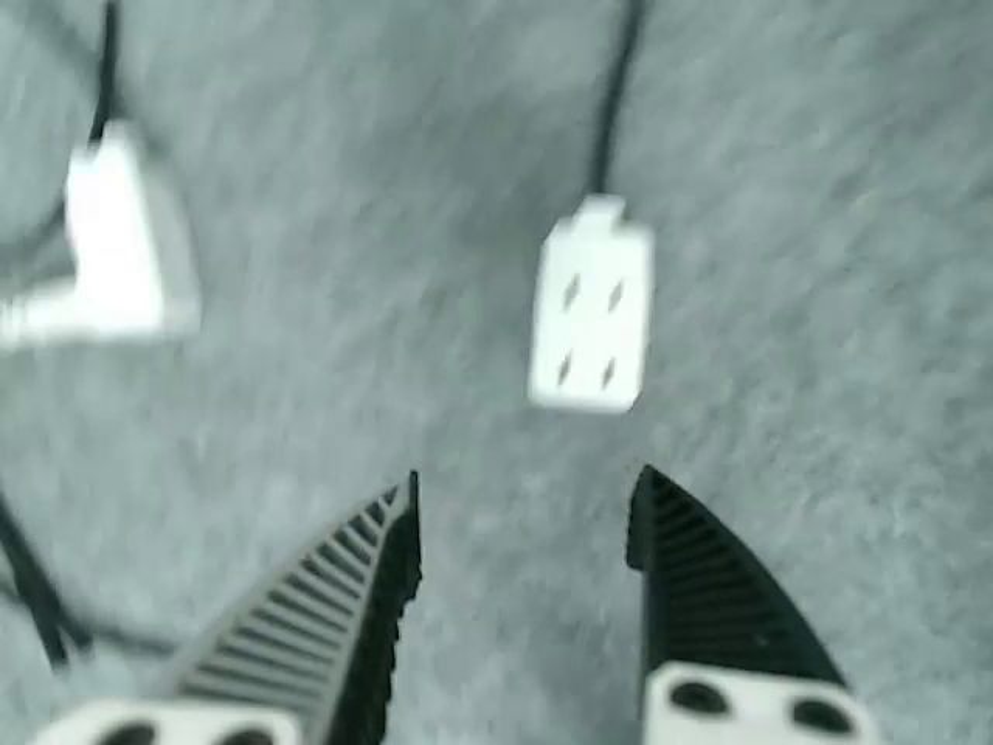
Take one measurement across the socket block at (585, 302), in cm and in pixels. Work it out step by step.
True size ≈ 3.1 cm
Opposite edges: (536, 297), (649, 309)
Apparent size = √((649 − 536)² + (309 − 297)²) = 114 px
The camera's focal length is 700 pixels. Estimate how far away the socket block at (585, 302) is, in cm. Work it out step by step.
Depth = focal length × true size ÷ apparent size = 700 × 3.1 ÷ 114 = 19.0 cm
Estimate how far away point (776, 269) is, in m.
0.203
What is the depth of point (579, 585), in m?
0.219
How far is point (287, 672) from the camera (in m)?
0.082
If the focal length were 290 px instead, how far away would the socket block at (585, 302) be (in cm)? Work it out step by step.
Depth = focal length × true size ÷ apparent size = 290 × 3.1 ÷ 114 = 7.9 cm
